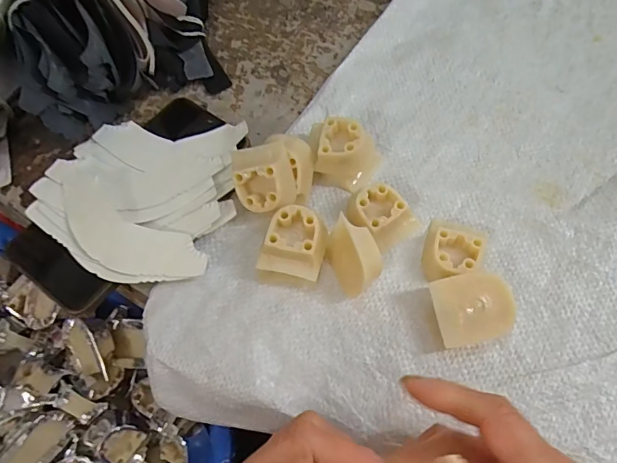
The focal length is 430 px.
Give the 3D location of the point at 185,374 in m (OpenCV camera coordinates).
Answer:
(-0.073, 0.086, 0.267)

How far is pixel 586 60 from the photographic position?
0.336 meters

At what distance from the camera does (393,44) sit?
0.355 metres

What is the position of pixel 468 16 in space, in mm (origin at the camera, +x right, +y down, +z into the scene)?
(138, -185, 363)

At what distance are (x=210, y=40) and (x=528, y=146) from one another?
0.277 m

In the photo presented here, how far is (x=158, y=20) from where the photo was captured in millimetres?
351

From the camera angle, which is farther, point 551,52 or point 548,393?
point 551,52

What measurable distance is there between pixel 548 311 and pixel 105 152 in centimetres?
32.0

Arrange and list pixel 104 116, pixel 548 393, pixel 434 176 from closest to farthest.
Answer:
pixel 548 393 → pixel 434 176 → pixel 104 116

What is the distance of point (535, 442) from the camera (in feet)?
0.532

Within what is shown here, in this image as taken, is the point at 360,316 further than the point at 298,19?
No

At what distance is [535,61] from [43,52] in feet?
1.181

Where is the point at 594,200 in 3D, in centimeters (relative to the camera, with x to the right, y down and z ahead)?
(19.4, -2.1, 27.9)

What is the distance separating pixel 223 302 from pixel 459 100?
0.230 metres

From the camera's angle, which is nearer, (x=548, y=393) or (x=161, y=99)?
(x=548, y=393)

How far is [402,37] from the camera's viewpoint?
357mm

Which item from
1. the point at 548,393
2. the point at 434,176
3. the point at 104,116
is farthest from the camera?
the point at 104,116

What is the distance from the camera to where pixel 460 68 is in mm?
337

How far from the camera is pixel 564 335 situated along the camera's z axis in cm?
25.0

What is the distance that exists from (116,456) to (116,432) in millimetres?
19

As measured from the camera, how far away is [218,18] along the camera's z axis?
0.396m

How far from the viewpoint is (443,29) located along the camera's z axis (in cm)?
35.8

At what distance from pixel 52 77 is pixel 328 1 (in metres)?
0.236
